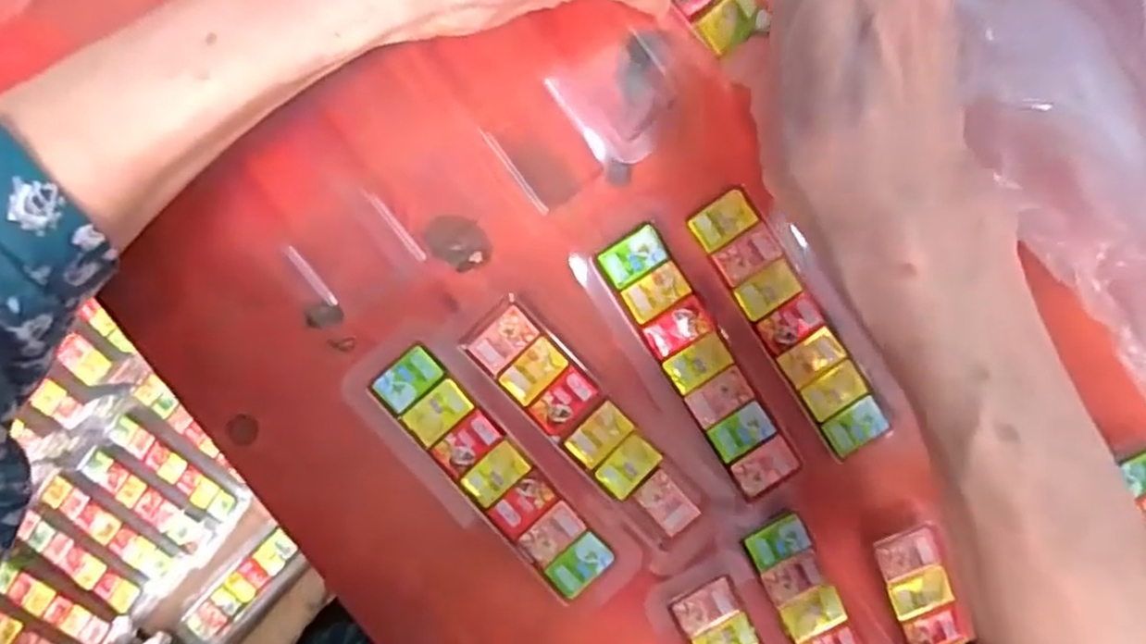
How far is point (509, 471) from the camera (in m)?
0.28
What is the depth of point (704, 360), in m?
0.29
